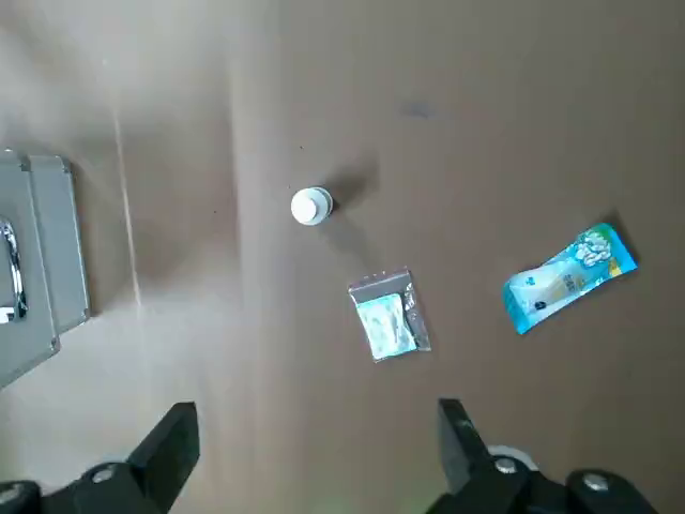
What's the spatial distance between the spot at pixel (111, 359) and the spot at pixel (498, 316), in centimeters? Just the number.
60.0
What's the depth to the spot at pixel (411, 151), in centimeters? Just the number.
55.0
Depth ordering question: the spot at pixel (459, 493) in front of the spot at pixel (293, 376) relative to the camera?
Yes
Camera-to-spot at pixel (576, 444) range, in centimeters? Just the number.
61.1
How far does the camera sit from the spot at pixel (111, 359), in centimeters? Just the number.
65.9
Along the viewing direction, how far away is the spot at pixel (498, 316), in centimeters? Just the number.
58.4
